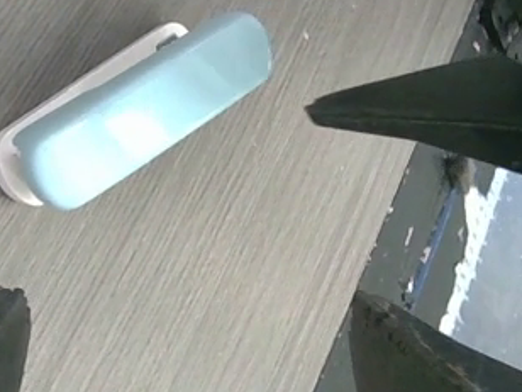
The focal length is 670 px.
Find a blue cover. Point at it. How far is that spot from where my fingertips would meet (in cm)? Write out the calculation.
Where the fingertips would meet: pixel (186, 307), depth ≈ 14.9 cm
Blue cover: pixel (107, 133), depth ≈ 21.8 cm
Ahead = object depth − fingertip depth = 21.8 − 14.9 = 6.9 cm
Right of the fingertips ≈ -2.7 cm
Down from the fingertips ≈ -4.9 cm
Total distance = √(ahead² + right² + down²) = √(6.9² + (-2.7)² + (-4.9)²) = 8.9 cm
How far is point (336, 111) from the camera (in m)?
0.235
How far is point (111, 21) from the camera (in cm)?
26.5
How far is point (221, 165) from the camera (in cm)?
31.3
